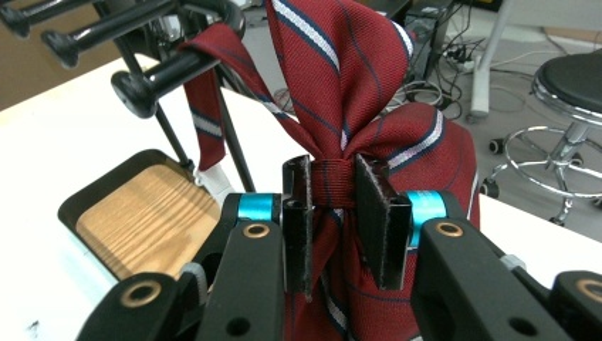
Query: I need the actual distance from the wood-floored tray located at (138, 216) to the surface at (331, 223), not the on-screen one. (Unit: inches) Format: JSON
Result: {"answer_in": 8.9}
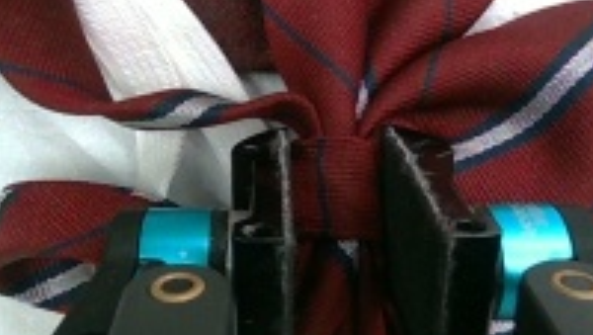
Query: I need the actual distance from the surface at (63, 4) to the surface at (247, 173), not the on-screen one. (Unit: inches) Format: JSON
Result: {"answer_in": 1.3}
